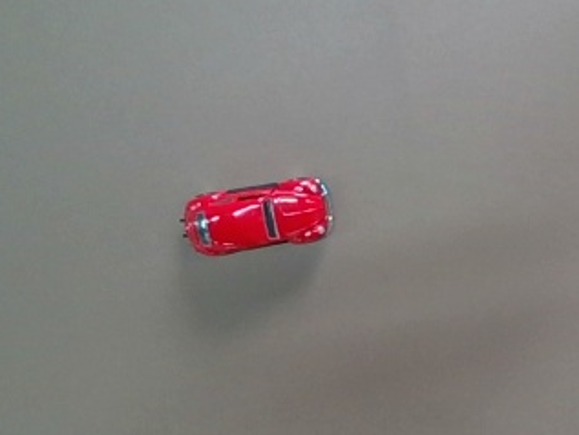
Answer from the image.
- viewer distance to the spot at pixel (344, 355): 57.9 centimeters
- the red beetle toy camera depth: 51.7 centimeters
